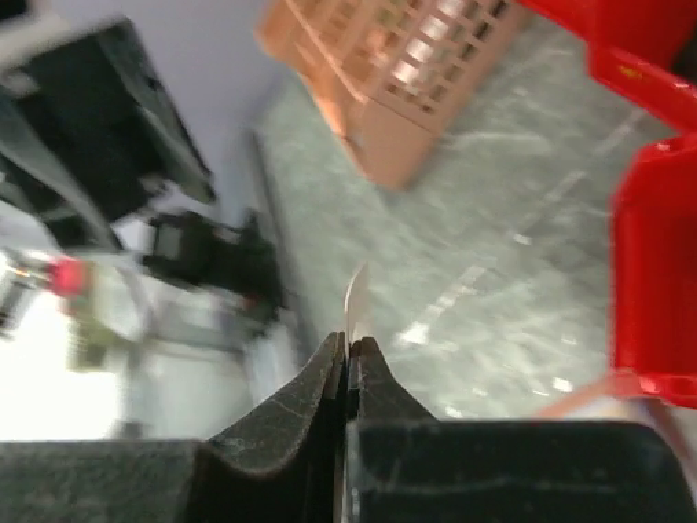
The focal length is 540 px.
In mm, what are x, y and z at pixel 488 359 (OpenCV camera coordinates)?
(105, 73, 396)

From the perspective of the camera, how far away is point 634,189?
0.281 metres

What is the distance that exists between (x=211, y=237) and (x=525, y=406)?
422 millimetres

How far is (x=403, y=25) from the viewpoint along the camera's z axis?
1.700 feet

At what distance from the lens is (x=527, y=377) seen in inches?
14.41

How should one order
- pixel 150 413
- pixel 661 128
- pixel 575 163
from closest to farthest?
1. pixel 661 128
2. pixel 575 163
3. pixel 150 413

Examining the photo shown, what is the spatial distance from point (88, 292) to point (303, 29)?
0.781 meters

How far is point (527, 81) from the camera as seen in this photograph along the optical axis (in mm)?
436

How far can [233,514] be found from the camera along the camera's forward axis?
0.042 m

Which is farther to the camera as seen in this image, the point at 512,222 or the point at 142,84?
the point at 512,222

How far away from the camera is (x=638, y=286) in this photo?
10.98 inches

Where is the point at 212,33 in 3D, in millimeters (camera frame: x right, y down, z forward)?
(-192, -322, 781)

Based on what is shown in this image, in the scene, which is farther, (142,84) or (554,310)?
(554,310)

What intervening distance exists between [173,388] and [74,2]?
0.574m

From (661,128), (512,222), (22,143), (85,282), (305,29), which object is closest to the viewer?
(22,143)

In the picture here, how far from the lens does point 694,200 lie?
0.279 m

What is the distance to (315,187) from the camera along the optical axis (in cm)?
66.7

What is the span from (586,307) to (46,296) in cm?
156.0

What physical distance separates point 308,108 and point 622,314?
546mm

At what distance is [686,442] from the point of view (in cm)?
27.7

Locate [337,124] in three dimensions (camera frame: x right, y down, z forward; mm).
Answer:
(-11, -144, 579)

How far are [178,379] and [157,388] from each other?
86mm

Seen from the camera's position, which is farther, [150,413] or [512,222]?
[150,413]
